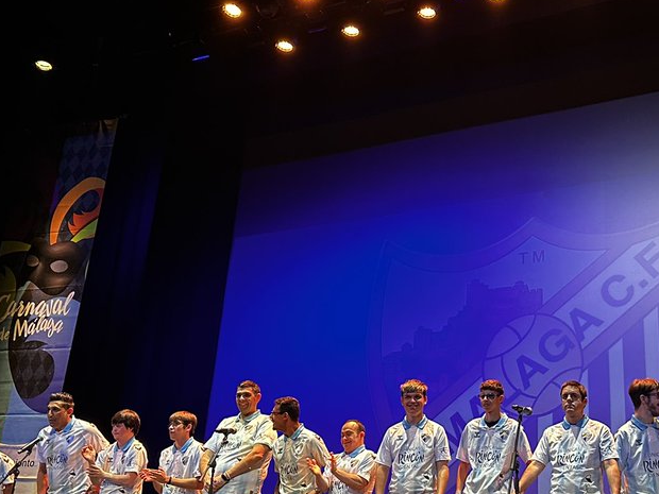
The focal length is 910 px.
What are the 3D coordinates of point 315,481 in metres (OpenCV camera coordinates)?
(-0.11, 1.81, 6.99)

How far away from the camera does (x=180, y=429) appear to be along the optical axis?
743cm

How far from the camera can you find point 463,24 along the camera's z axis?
29.3 feet

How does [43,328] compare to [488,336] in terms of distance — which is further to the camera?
[43,328]

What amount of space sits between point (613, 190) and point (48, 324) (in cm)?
596

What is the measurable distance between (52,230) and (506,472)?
20.2ft

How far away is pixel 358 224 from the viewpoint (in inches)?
379

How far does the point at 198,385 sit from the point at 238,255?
151cm

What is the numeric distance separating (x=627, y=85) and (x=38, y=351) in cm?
652

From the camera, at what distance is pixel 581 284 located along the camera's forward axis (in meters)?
8.02

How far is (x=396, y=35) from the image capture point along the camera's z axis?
930 centimetres

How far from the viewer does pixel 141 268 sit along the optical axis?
9.92 meters

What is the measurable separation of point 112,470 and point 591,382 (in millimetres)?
4033

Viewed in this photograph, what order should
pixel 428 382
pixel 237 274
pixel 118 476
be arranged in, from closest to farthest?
1. pixel 118 476
2. pixel 428 382
3. pixel 237 274

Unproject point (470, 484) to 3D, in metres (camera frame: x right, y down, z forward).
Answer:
(1.05, 1.79, 6.69)

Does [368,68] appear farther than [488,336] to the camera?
Yes

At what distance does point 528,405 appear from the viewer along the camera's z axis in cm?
790

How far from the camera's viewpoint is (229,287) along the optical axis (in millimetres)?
10211

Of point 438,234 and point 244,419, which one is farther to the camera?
point 438,234

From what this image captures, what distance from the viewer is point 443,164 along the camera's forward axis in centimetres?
933

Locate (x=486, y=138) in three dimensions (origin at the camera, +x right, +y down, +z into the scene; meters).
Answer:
(1.58, -1.09, 9.14)

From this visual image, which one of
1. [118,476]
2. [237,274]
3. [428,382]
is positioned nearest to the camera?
[118,476]

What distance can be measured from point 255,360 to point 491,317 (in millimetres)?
2671
